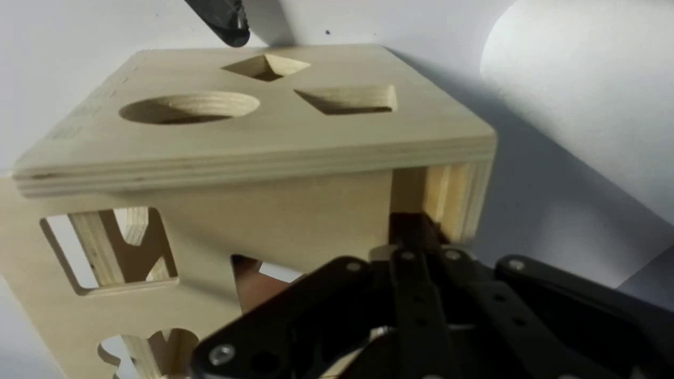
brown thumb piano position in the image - no brown thumb piano in this image
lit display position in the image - not in view
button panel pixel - not in view
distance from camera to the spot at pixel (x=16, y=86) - 8.6 inches
